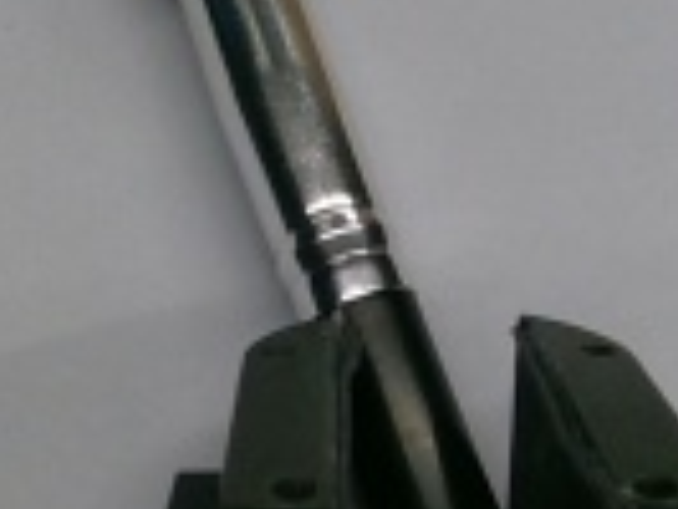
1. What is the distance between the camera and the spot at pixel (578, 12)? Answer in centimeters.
Depth: 13.9cm.
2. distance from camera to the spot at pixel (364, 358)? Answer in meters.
Its depth is about 0.097m.
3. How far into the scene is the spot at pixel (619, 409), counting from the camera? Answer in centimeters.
Roughly 8.0cm.
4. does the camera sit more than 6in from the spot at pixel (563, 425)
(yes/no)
No
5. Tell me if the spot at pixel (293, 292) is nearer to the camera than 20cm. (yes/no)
Yes
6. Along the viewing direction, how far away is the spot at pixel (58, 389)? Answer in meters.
About 0.112m.
